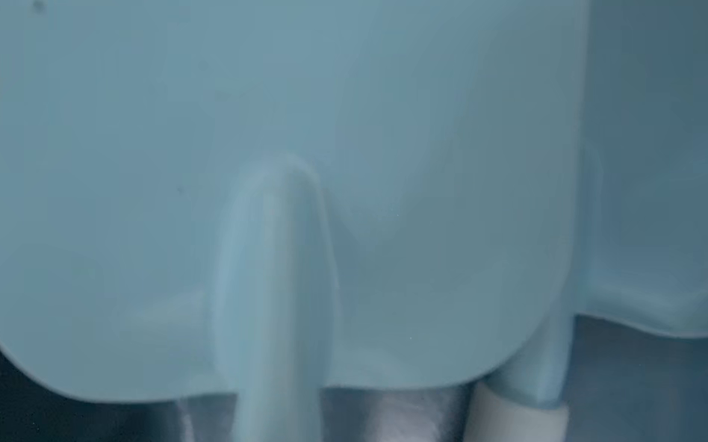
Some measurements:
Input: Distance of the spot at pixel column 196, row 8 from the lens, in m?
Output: Roughly 0.064 m from the viewpoint.
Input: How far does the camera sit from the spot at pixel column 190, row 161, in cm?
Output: About 6.7 cm.
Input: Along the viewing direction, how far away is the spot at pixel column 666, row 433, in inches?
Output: Roughly 4.5 in from the viewpoint.
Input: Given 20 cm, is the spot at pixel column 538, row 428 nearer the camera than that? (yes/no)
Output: Yes.
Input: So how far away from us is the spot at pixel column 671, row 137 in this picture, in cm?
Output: Maybe 10.0 cm.
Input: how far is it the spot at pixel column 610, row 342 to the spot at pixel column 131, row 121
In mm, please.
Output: Straight line: 101 mm.
